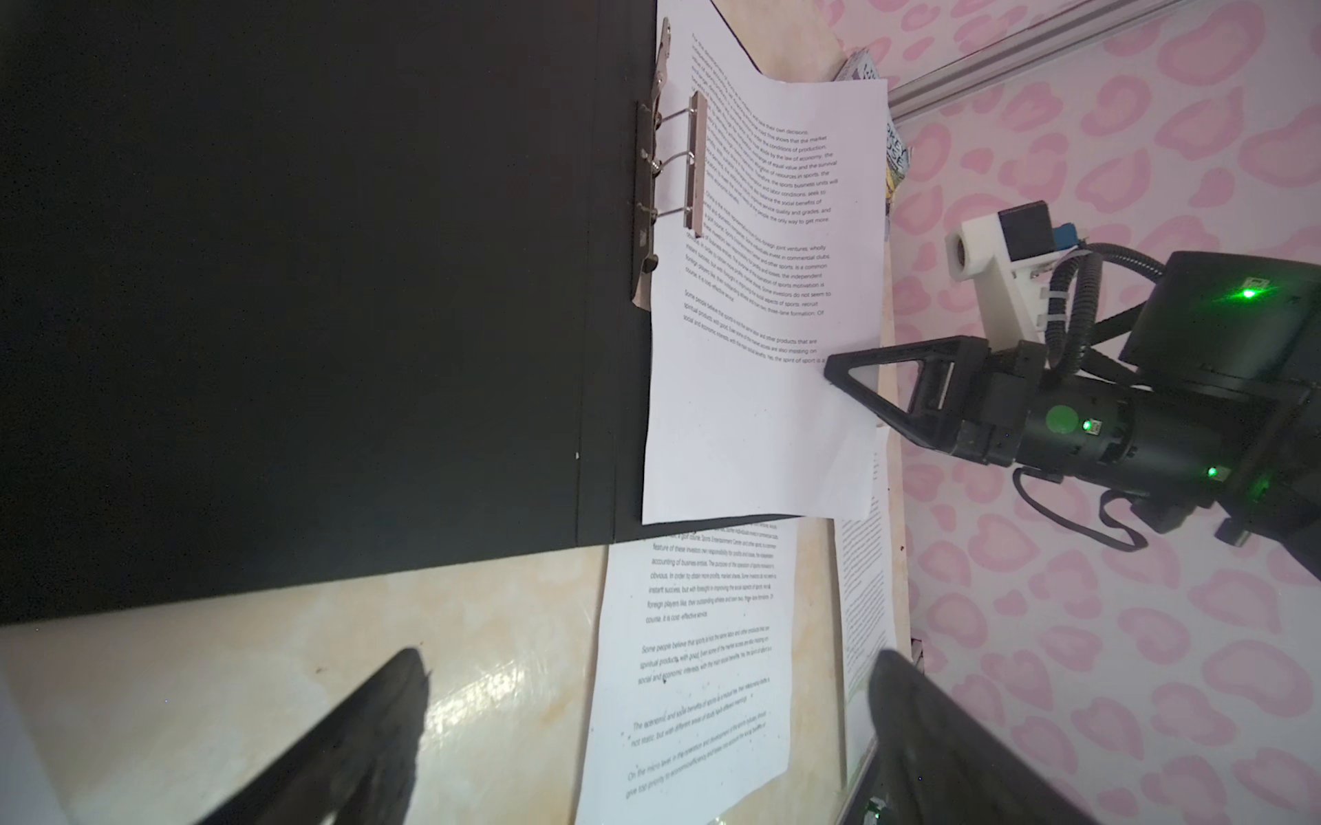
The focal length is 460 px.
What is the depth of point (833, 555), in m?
0.418
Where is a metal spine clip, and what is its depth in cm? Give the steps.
Location: (653, 164)
Edges: (638, 151), (704, 153)
Span in pixels = sqrt((704 - 638)**2 + (153 - 151)**2) = 66 px
True span ~ 3.5 cm
Depth = focal length * true span / span in pixels = 460 * 3.5 / 66 = 24.4 cm
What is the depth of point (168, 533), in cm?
10.2
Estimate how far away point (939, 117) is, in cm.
64.0
